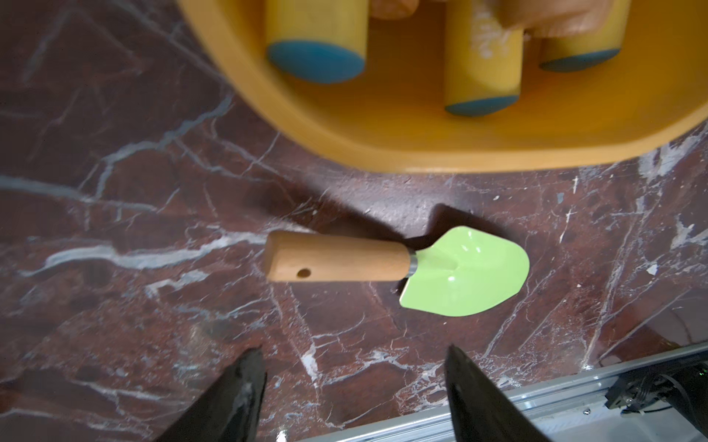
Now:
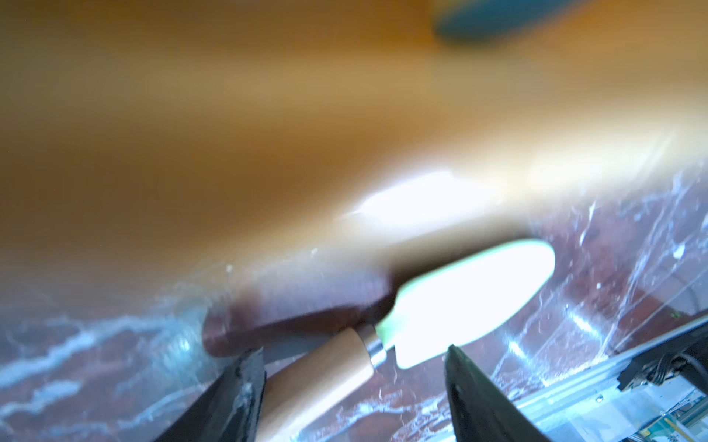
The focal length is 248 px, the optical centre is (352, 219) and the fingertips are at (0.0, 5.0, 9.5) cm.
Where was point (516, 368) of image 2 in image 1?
[506, 353]
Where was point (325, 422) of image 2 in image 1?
[346, 360]
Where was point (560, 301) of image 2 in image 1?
[545, 293]
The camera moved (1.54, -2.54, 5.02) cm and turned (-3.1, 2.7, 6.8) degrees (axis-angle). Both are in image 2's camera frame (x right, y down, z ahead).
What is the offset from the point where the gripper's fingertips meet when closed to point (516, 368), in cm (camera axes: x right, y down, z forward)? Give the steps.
In image 1: (506, 353)
Lens distortion: small
With the camera's turn undone = (506, 353) rotated by (3.1, -2.7, -6.8) degrees = (500, 315)
Disparity in y = 315 − 368 = -53 px
Pixels from centre = 315 − 219 = 96 px
Depth = (focal length × move down − pixels from centre × move ahead) / disparity = (248 × (-2.54) − 96 × 5.02) / (-53) = (-629.92 − 481.92) / (-53) = -1111.84 / (-53) = 21.0 cm
Right of the camera ≈ 13.9 cm
Down from the camera ≈ 11.9 cm
Offset = (right, down, depth) − fingertips = (13.9, 11.9, 21.0) − (0.0, 5.0, 9.5) = (13.9, 6.9, 11.5) cm
If I closed now, would that point be between the fingertips? no
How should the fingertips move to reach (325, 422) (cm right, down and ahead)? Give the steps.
In image 1: (346, 360)
Lens distortion: small
With the camera's turn undone = (346, 360) rotated by (3.1, -2.7, -6.8) degrees = (350, 343)
Disparity in y = 343 − 422 = -79 px
Pixels from centre = 343 − 219 = 124 px
Depth = (focal length × move down − pixels from centre × move ahead) / disparity = (248 × (-2.54) − 124 × 5.02) / (-79) = (-629.92 − 622.48) / (-79) = -1252.4 / (-79) = 15.9 cm
Right of the camera ≈ -1.8 cm
Down from the camera ≈ 12.2 cm
Offset = (right, down, depth) − fingertips = (-1.8, 12.2, 15.9) − (0.0, 5.0, 9.5) = (-1.8, 7.2, 6.4) cm
If I closed now, would that point be between the fingertips? no
